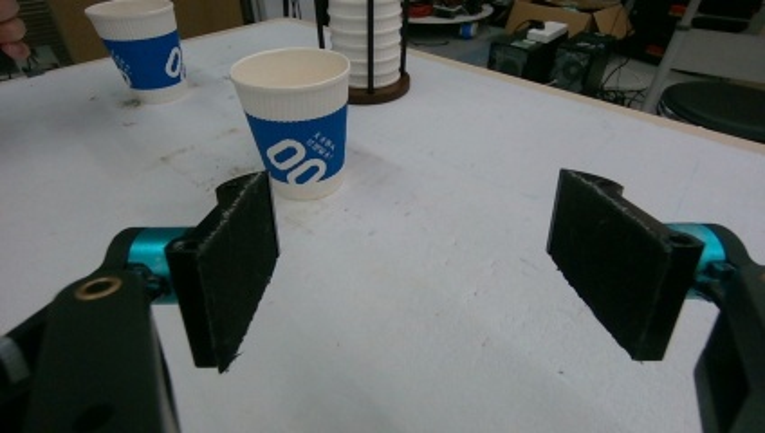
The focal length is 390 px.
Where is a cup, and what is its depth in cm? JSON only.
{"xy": [304, 71], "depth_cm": 28.8}
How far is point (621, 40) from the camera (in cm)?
239.5
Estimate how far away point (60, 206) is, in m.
0.29
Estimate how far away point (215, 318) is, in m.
0.08
